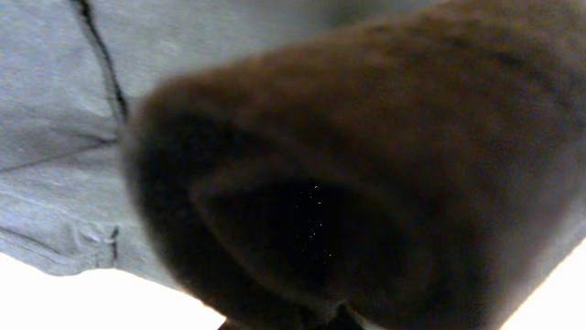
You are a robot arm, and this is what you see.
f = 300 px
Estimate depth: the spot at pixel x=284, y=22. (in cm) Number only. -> 12.2
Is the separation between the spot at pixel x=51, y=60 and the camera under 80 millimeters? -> no
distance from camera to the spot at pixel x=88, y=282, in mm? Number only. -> 229
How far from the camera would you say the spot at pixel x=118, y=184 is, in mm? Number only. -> 173
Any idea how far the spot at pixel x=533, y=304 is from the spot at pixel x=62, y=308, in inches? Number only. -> 13.9
